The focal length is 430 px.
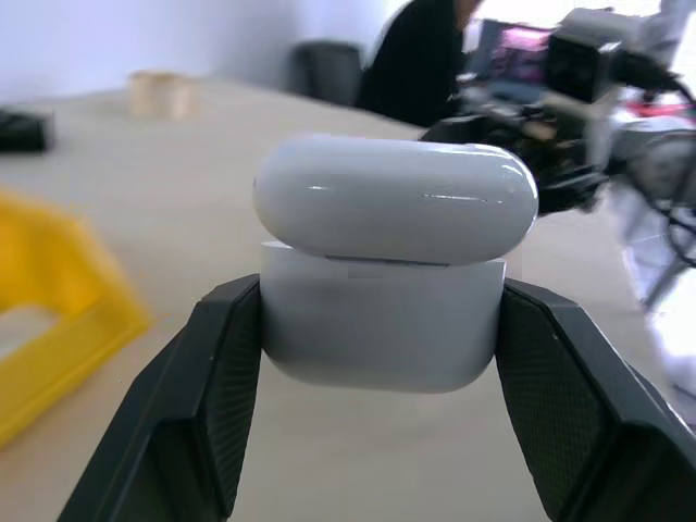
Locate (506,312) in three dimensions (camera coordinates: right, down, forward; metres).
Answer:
(0.034, 0.011, 0.090)

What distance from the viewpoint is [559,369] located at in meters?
0.068

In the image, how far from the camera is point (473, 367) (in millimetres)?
89

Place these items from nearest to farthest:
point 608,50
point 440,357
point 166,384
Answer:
point 166,384 → point 440,357 → point 608,50

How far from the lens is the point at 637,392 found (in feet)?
0.197

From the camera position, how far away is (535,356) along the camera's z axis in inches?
3.01

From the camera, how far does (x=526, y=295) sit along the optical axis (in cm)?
8.4

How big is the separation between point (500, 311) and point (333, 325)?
3.6 centimetres

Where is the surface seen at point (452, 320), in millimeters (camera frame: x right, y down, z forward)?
(21, 12, 86)

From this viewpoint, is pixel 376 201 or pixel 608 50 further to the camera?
pixel 608 50

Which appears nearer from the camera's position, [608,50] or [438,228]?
[438,228]

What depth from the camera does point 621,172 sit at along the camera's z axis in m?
0.326

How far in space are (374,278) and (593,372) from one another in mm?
40

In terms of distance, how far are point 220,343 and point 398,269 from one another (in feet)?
0.118

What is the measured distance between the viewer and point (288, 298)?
8.7 centimetres

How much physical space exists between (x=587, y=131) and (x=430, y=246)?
25.2cm

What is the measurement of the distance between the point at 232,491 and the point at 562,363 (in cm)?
5.7

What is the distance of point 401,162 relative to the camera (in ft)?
0.259

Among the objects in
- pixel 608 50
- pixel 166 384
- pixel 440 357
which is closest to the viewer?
pixel 166 384

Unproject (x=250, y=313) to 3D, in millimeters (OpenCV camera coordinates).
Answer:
(-19, 10, 87)

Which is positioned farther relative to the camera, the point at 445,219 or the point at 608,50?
the point at 608,50

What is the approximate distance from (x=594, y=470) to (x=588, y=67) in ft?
0.883

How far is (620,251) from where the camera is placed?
52.0 cm
